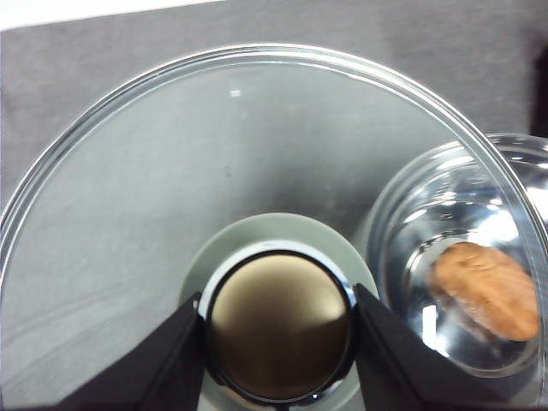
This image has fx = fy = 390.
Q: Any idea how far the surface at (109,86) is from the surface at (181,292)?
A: approx. 19.9 inches
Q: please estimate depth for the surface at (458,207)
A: approx. 14.0 inches
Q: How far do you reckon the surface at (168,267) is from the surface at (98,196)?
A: approx. 5.2 inches
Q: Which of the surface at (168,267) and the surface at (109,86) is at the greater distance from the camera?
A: the surface at (109,86)
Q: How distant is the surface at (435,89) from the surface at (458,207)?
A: approx. 8.7 inches
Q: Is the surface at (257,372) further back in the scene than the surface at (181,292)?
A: no
